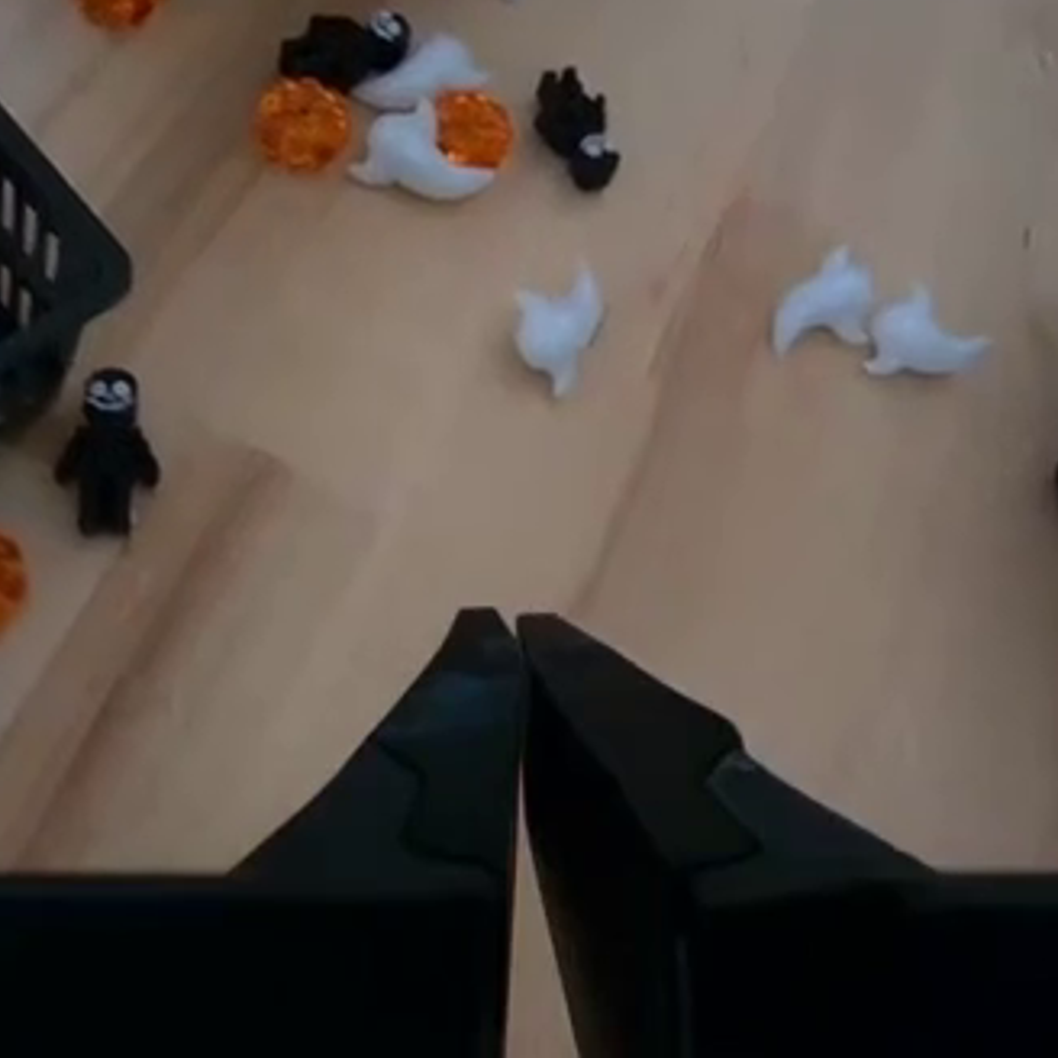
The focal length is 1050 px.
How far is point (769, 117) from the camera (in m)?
0.309
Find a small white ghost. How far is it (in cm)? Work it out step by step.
Location: (914, 346)
Edge pixels: (924, 285), (928, 372)
Size in pixels = √((928 − 924)² + (372 − 285)²) = 87 px
Physical size ≈ 2.4 cm
Distance = focal length × physical size ÷ size in pixels = 1050 × 2.4 ÷ 87 = 29.0 cm
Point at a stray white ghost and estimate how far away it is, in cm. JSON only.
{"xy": [562, 317], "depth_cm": 25.3}
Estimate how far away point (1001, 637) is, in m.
0.260
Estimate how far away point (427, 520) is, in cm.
23.6
